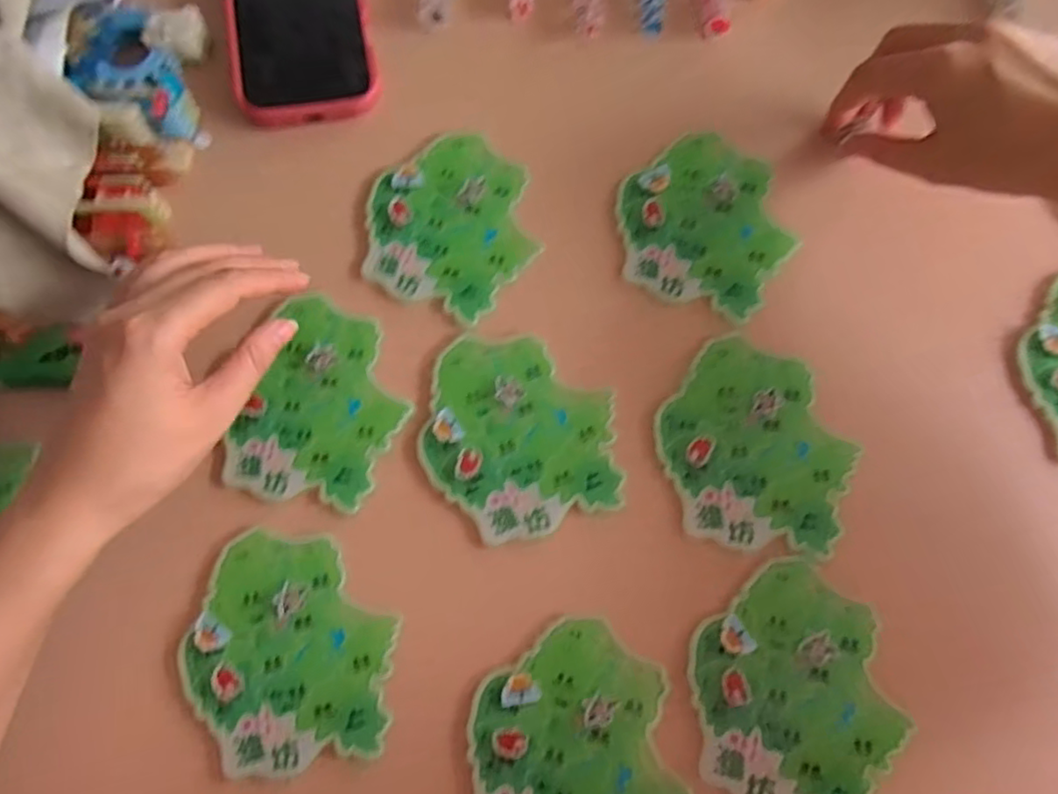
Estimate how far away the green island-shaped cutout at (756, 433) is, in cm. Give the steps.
Opposite edges: (739, 336), (741, 550)
True size ≈ 10.9 cm
Size in the image = √((741 - 739)² + (550 - 336)²) = 214 px
Focal length ≈ 640 px
Depth = focal length · true size / size in the image = 640 · 10.9 / 214 = 32.6 cm
